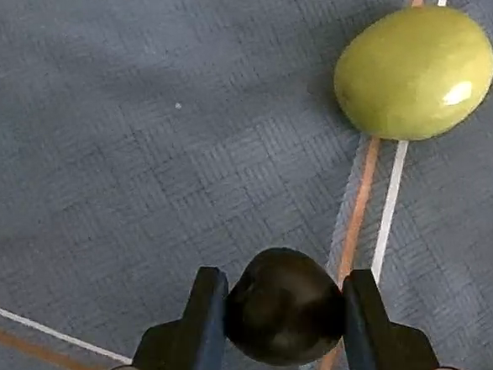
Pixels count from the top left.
[request] I'm curious how wide the dark plum is. I need it in cm.
[reply] Approx. 2.8 cm
